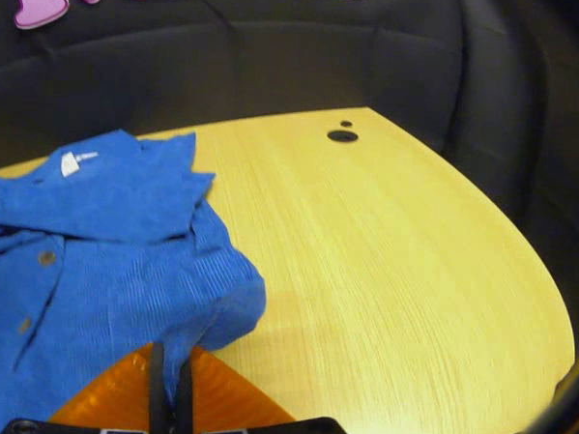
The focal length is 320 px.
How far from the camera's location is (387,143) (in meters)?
0.509

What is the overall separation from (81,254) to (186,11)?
1.541 ft

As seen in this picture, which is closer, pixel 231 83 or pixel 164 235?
pixel 164 235

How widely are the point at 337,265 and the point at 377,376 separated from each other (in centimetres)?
12.3

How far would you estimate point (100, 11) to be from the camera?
0.339 meters

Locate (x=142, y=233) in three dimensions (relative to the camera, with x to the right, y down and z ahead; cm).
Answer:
(-14.8, 1.9, 28.9)

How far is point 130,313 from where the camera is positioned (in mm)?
216

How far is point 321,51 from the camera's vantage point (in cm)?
52.6

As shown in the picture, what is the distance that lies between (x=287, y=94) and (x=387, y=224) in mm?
385

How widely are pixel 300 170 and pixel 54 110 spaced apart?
0.484m

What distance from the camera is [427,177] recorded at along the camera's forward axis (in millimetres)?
424

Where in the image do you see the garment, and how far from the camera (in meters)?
(84, 271), 0.244 meters

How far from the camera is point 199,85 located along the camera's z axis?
20.27 inches

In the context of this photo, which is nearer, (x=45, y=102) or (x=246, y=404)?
(x=246, y=404)

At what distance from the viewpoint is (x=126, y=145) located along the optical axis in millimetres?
478

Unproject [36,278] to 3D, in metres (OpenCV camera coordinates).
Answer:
(-0.242, 0.073, 0.223)

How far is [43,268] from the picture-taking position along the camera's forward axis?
23.5 cm

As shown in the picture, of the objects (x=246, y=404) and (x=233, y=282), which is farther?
(x=233, y=282)

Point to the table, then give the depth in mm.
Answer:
[393,271], 286 mm
